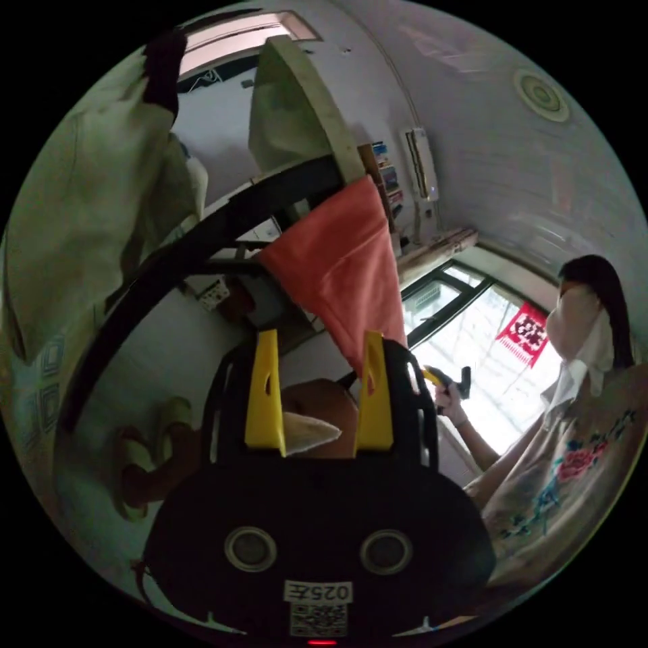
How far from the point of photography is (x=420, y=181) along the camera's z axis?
5.197 feet

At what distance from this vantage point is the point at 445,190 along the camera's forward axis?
1655 millimetres

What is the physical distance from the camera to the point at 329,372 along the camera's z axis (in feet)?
4.827

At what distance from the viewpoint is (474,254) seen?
5.718 ft

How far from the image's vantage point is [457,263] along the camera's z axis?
2052 millimetres

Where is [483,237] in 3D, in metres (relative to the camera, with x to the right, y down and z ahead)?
(1.816, -1.093, 1.596)

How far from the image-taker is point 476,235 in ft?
5.245

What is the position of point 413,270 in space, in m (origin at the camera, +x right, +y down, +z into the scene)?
(0.780, -0.554, 1.579)

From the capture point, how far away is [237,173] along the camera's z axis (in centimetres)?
114.6

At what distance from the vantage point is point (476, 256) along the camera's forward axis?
1.732 metres

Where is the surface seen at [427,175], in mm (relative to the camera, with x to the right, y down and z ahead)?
(1105, -1728, 1497)

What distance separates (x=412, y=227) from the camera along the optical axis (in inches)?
77.84
